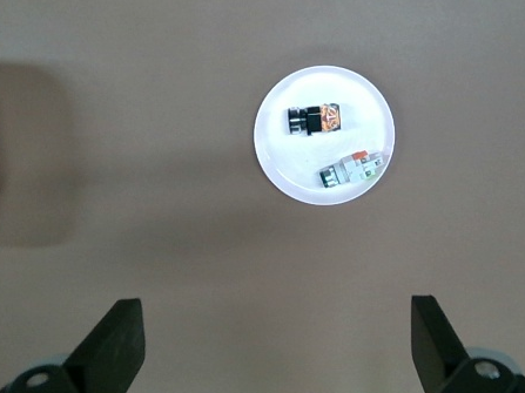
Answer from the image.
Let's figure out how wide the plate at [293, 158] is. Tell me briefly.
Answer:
Roughly 18.5 cm.
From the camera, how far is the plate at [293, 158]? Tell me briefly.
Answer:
Its depth is about 61.6 cm.
